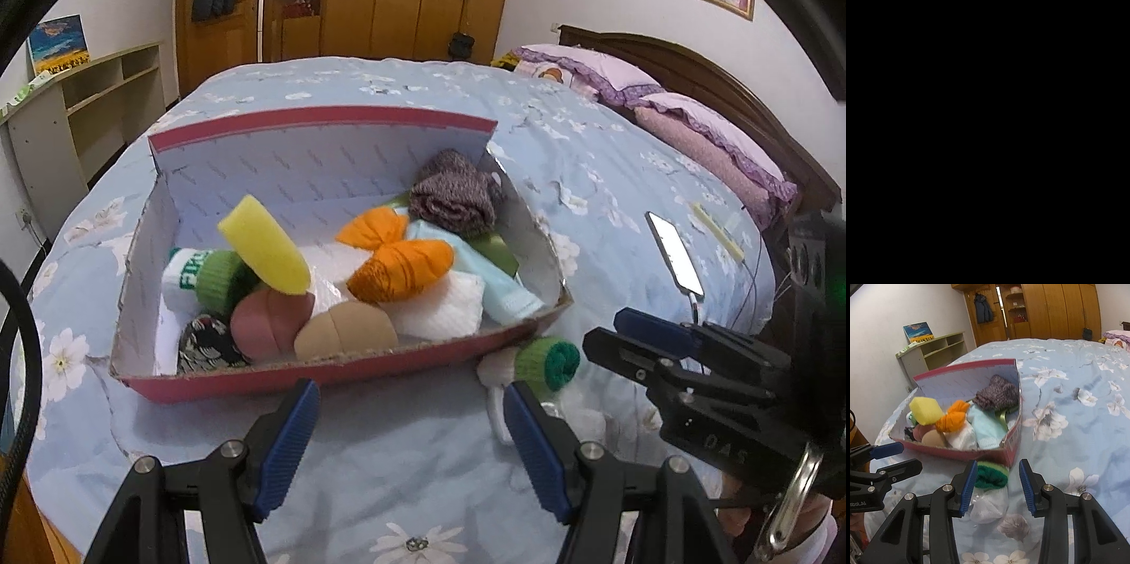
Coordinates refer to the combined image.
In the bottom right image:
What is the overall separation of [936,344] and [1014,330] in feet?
6.20

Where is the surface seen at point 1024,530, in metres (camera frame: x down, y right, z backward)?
(0.129, 0.040, -0.119)

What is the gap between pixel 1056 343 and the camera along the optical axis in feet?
2.73

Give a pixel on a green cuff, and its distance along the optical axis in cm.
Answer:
(991, 475), 14.5 cm

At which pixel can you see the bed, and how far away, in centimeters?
[1085,422], 18.8 centimeters

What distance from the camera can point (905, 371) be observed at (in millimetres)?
1324

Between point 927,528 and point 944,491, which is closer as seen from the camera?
point 944,491

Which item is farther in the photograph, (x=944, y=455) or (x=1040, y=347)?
(x=1040, y=347)

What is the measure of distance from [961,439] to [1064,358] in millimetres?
567

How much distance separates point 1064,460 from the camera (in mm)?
156

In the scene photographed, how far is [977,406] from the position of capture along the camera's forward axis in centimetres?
23.2

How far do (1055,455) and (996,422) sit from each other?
103 mm

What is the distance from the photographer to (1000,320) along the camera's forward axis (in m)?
2.42

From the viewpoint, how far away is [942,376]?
0.937 feet

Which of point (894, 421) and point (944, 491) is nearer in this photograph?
point (944, 491)

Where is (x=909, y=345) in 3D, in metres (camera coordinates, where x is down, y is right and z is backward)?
(-0.939, -0.968, -1.161)

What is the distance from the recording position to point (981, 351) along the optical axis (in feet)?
2.82

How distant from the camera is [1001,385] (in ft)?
0.73

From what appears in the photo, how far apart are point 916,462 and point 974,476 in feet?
0.24
